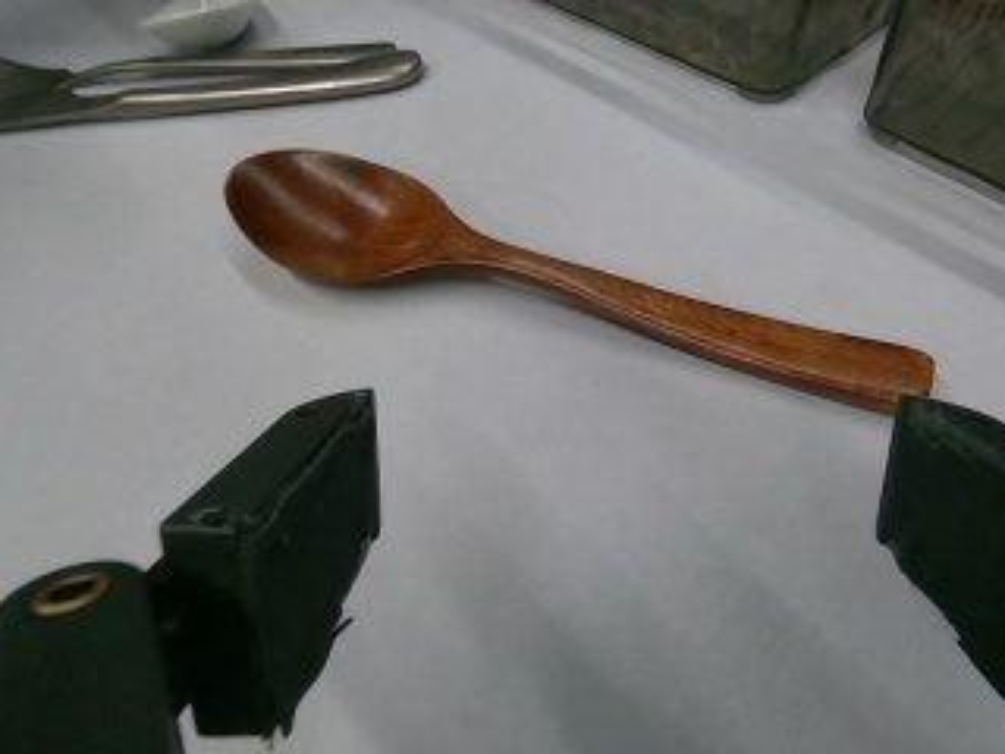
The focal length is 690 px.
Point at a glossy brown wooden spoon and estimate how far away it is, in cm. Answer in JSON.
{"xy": [337, 215], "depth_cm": 17.7}
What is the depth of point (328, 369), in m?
0.17
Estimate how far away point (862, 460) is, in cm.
13.8
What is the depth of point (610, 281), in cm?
16.4
